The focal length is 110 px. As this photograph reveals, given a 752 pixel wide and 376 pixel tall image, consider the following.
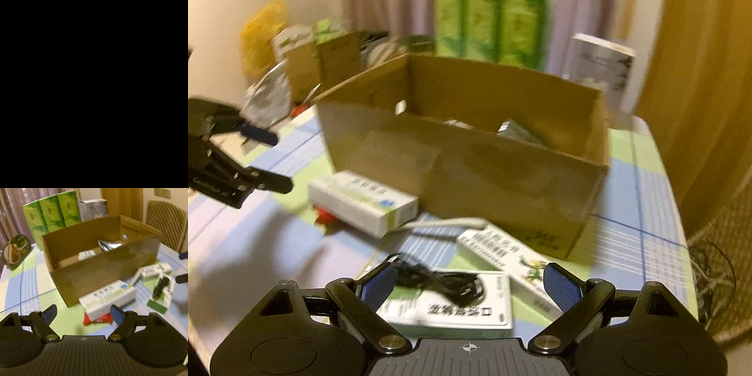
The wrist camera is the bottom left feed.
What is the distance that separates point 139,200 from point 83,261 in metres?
1.085

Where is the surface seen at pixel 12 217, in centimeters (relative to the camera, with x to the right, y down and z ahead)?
(-95.5, -78.1, 82.2)

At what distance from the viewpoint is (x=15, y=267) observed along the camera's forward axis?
426 mm

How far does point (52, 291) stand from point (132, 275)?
249 millimetres

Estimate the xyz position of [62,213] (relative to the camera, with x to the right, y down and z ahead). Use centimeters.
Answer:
(-13.5, -31.3, 40.5)

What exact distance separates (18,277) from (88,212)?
480 millimetres

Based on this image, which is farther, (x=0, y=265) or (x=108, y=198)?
(x=0, y=265)

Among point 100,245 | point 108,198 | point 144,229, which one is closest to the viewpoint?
point 144,229

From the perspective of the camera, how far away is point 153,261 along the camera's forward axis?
1.101 ft

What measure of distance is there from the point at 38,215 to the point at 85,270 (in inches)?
15.17

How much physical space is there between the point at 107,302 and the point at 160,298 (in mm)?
134

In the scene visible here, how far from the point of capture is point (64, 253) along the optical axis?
0.386m

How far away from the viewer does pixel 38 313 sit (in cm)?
8.9

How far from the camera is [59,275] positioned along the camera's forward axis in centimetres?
18.6

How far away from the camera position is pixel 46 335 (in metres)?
0.060

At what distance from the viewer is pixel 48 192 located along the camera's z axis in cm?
94.6

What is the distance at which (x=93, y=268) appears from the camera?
21.3 centimetres

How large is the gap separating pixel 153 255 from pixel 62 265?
320mm

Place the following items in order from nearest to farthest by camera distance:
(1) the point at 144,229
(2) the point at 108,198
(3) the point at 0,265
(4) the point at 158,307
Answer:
(4) the point at 158,307 < (1) the point at 144,229 < (2) the point at 108,198 < (3) the point at 0,265

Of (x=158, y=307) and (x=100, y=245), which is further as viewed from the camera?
(x=100, y=245)

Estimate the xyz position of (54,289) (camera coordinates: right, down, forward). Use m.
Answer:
(-0.119, 0.024, 0.315)

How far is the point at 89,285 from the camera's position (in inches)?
9.66
